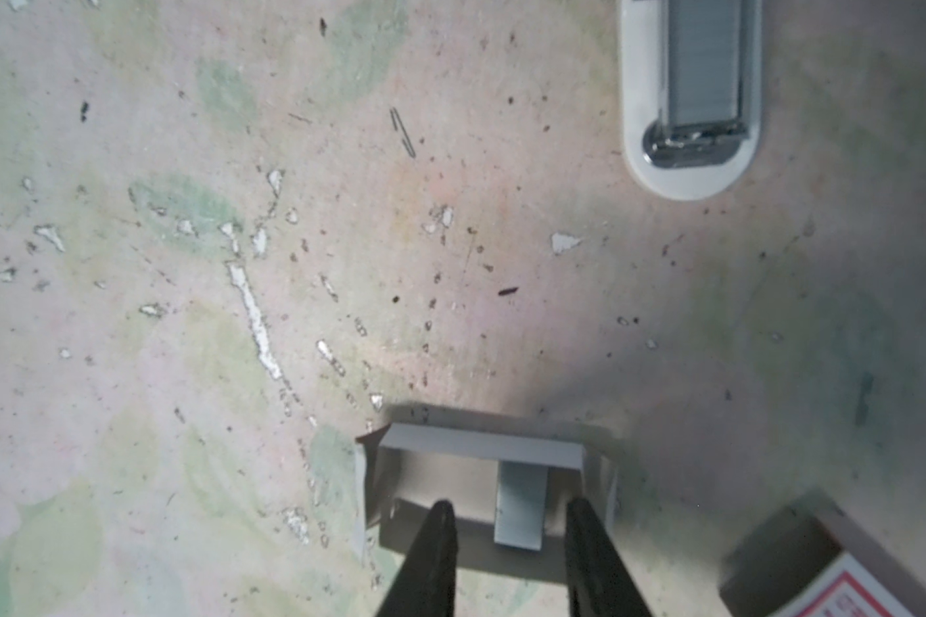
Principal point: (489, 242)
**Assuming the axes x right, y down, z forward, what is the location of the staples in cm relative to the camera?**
(0.4, 5.5, 11.1)

